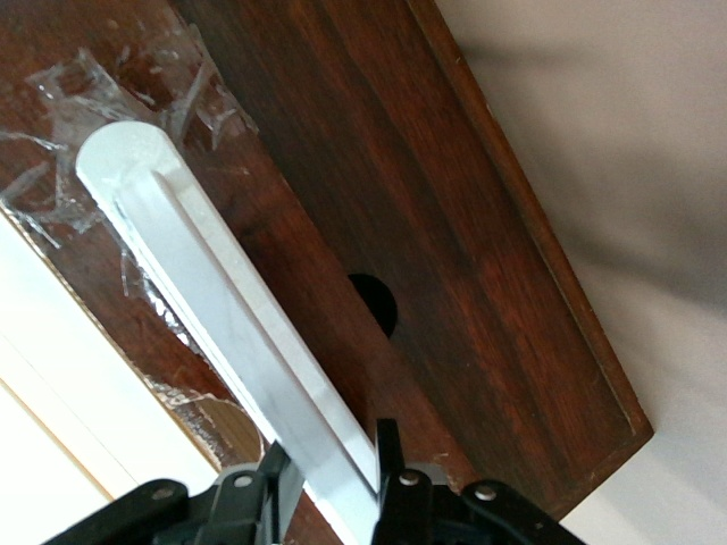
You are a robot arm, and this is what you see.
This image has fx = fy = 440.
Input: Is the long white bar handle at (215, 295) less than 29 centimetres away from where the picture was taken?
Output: yes
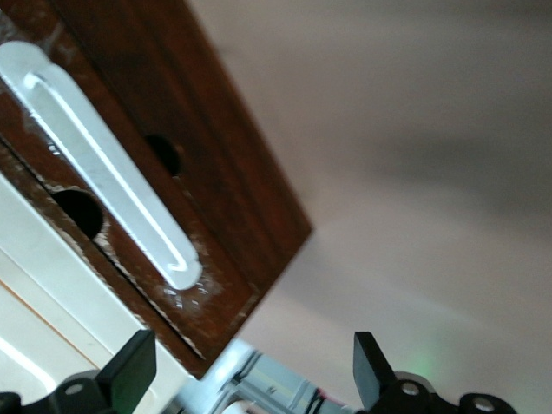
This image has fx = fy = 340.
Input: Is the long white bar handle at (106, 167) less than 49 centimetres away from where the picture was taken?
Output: yes
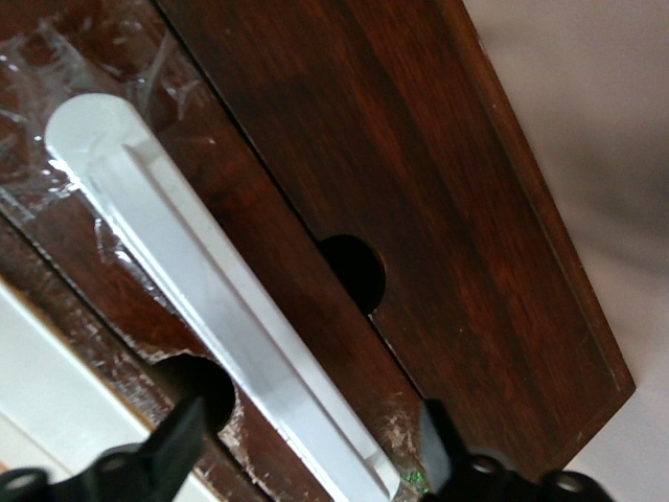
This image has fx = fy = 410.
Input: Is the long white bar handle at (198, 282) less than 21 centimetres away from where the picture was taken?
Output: yes
